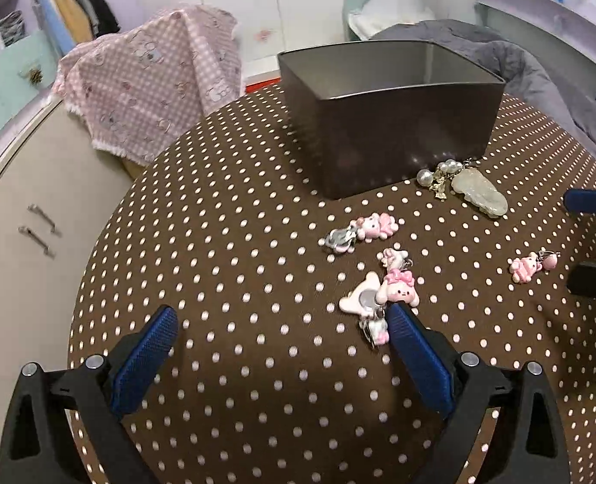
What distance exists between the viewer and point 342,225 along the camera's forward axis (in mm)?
149

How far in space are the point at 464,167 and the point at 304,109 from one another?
11.9cm

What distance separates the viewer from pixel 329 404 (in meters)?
0.097

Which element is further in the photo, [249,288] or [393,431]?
[249,288]

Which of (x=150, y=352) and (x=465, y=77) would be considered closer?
(x=150, y=352)

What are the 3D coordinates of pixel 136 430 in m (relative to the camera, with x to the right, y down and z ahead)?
(-0.078, 0.096, 0.090)

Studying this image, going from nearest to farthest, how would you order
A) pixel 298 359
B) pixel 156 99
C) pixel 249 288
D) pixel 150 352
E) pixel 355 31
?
pixel 150 352 < pixel 298 359 < pixel 249 288 < pixel 156 99 < pixel 355 31

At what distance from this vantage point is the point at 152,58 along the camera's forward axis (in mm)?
563

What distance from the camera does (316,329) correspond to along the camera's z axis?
0.117 metres

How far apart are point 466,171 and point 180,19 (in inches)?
31.81

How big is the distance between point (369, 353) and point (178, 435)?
0.097 meters

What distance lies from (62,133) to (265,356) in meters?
0.860

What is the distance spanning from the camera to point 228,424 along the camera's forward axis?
94 millimetres

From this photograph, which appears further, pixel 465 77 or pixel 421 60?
pixel 421 60

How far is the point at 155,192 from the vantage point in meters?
0.189

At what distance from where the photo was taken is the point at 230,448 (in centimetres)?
8.7

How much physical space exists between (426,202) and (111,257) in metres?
0.214

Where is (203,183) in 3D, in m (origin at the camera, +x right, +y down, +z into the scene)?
(-0.069, -0.043, 0.184)

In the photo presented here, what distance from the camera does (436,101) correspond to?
0.118m

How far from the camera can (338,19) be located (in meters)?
1.136

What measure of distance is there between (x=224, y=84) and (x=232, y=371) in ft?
2.614

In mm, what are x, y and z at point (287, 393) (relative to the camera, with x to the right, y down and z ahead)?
(-4, 65, 101)

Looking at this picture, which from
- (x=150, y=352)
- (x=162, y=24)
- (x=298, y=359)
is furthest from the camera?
(x=162, y=24)
